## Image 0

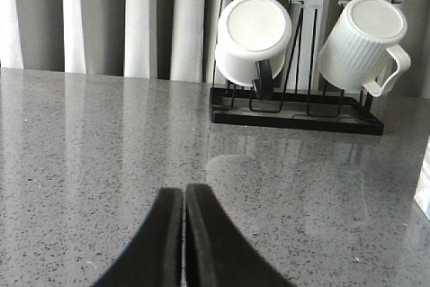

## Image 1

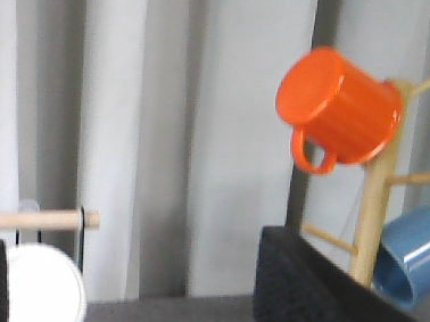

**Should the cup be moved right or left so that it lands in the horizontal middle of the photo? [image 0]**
left

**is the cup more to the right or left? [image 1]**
right

